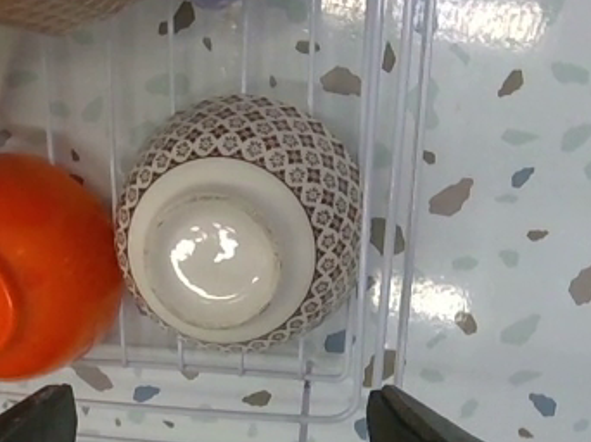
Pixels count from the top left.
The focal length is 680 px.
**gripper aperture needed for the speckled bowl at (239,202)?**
9.8cm

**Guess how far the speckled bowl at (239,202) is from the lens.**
25.2cm

